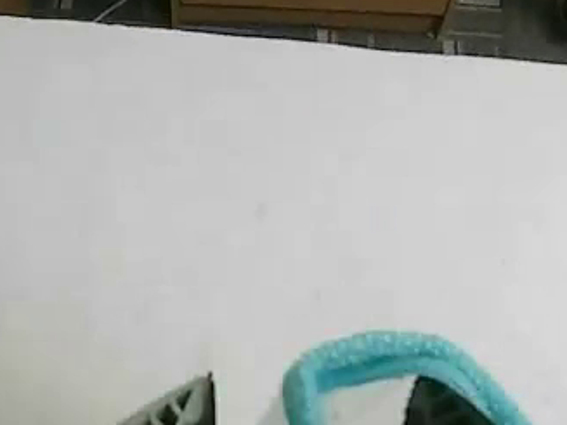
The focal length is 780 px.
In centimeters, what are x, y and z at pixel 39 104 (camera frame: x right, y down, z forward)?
(-14.0, -6.2, 44.6)

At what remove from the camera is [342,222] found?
42.4 centimetres

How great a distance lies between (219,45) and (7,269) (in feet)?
0.613

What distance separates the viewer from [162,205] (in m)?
0.419

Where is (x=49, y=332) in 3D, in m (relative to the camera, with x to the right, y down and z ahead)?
(-0.115, 0.059, 0.379)

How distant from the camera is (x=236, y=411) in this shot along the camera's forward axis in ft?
1.214

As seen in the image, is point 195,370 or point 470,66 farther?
point 470,66

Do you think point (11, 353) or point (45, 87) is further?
point (45, 87)

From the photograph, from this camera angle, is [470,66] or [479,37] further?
[479,37]

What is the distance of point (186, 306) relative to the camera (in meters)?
0.392

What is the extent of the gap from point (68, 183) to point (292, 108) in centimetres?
13.5

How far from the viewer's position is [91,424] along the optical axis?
0.358 meters

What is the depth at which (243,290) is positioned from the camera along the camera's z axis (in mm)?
399

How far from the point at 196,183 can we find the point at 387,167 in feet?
0.355

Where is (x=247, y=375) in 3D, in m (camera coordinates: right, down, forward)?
(-0.018, 0.079, 0.379)

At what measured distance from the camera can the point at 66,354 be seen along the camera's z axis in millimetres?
373

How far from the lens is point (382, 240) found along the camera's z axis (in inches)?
16.59

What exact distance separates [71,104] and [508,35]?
1.393 m

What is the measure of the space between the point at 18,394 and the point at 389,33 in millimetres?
1432

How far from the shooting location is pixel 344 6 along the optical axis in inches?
63.83

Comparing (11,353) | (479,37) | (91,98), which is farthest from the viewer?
(479,37)

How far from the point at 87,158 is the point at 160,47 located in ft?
0.294

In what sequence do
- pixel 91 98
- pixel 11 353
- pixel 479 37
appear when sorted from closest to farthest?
pixel 11 353
pixel 91 98
pixel 479 37
